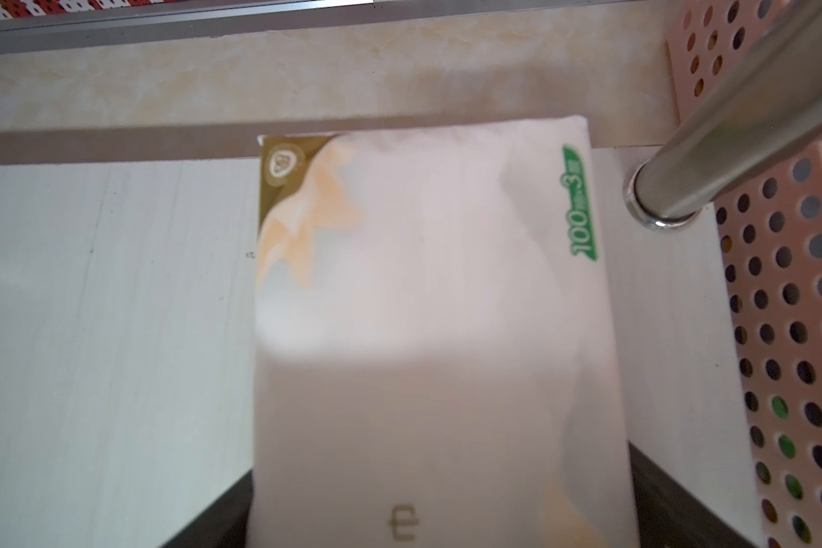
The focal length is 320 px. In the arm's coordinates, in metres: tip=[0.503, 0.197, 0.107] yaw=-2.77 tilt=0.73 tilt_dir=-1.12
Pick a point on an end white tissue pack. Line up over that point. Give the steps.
End white tissue pack: pixel (481, 241)
Going straight down, the gripper lands at: (453, 447)
Gap right in the picture ≈ 0.010 m
Gap up in the picture ≈ 0.051 m
Picture right, in the arm's axes = (cos(yaw), sin(yaw)) = (cos(-2.77), sin(-2.77)) = (-0.932, -0.363)
Picture up, in the arm's axes = (-sin(yaw), cos(yaw)) = (0.363, -0.932)
Move = gap right · picture right + gap up · picture up = 0.010 · (-0.932, -0.363) + 0.051 · (0.363, -0.932) = (0.009, -0.051) m
New position = tip + move = (0.503, 0.197) + (0.009, -0.051) = (0.512, 0.146) m
Distance to move = √(0.009² + (-0.051)²) = 0.052 m
Lined up before the move (within 0.02 m)? 0.052 ≥ 0.02, so no
